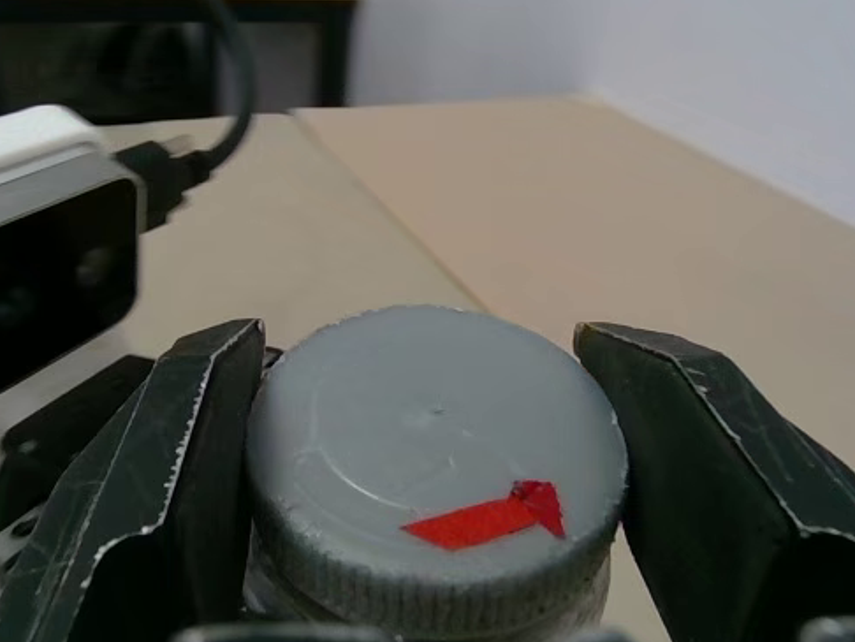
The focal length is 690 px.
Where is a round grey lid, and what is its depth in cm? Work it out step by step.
Location: (431, 430)
Edges: (249, 447), (619, 514)
Size in pixels = sqrt((619 - 249)**2 + (514 - 447)**2) = 376 px
True size ~ 4.1 cm
Distance = focal length * true size / size in pixels = 690 * 4.1 / 376 = 7.5 cm
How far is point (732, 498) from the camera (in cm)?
6.3
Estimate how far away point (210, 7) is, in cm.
21.0
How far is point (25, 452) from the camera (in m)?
0.14
